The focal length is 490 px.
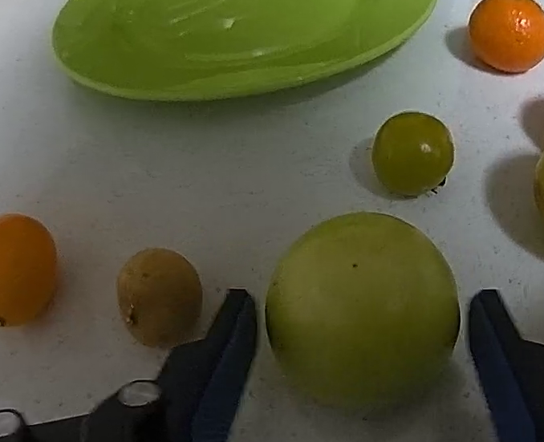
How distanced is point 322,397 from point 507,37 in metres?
0.174

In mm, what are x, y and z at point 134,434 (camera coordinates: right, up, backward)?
(-24, -35, -74)

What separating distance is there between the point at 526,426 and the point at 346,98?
0.167m

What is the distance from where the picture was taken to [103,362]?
5.80 inches

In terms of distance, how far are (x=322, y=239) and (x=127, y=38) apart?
20.0 centimetres

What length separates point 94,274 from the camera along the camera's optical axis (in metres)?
0.169

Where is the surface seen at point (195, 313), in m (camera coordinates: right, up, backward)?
(-0.023, -0.028, -0.145)

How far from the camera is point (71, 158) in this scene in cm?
20.9

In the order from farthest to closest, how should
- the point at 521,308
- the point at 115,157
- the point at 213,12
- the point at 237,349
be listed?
the point at 213,12
the point at 115,157
the point at 521,308
the point at 237,349

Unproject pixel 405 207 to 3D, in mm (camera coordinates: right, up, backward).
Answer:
(47, 5, -170)

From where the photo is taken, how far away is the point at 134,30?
0.264 meters

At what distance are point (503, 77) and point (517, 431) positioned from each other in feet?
0.611

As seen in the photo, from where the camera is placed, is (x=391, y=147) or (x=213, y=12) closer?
(x=391, y=147)

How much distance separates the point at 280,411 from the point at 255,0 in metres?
0.231

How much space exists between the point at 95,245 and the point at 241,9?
0.165 m

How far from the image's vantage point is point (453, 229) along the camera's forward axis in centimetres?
16.1

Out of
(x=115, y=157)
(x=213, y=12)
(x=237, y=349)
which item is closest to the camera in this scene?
(x=237, y=349)

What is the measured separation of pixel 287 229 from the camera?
171mm

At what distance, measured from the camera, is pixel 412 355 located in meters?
0.102

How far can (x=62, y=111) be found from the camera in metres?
0.233

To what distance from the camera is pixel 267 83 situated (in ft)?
0.631

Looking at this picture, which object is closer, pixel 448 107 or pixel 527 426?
pixel 527 426

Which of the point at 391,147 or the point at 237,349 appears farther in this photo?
the point at 391,147
